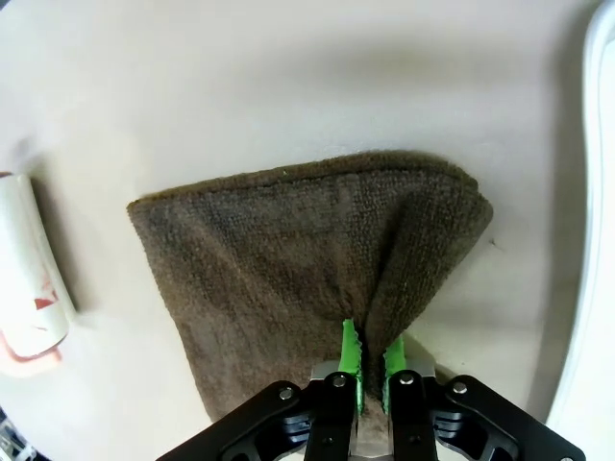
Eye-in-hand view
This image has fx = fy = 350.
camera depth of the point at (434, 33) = 10.5 cm.
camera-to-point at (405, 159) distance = 12.2 cm.
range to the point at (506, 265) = 12.8 cm.
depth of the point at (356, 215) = 13.0 cm.
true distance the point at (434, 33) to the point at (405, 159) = 5.0 cm.
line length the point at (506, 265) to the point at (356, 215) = 6.7 cm.
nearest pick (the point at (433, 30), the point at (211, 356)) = The point at (433, 30).
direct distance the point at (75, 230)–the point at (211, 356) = 11.1 cm.
